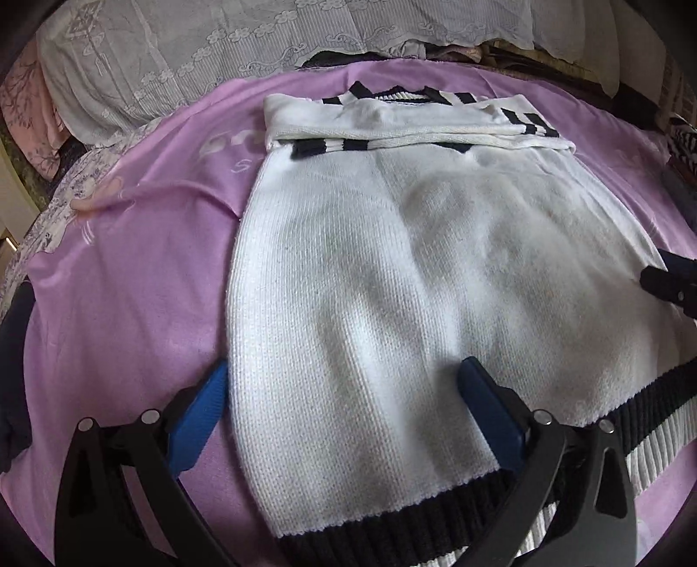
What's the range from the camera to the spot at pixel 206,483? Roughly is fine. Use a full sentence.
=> In camera coordinates, the spot at pixel 206,483 has a depth of 3 in.
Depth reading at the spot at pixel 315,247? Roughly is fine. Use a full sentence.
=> The camera depth at the spot at pixel 315,247 is 5 in.
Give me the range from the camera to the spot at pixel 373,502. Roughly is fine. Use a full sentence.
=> The distance between the lens and the spot at pixel 373,502 is 3 in.
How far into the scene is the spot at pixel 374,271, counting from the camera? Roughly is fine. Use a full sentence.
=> The camera is separated from the spot at pixel 374,271 by 5 in.
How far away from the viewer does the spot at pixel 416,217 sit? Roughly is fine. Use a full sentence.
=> The depth of the spot at pixel 416,217 is 6 in.
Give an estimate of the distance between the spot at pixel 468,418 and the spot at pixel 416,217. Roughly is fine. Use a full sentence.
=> The 3D distance between the spot at pixel 468,418 and the spot at pixel 416,217 comes to 4 in.
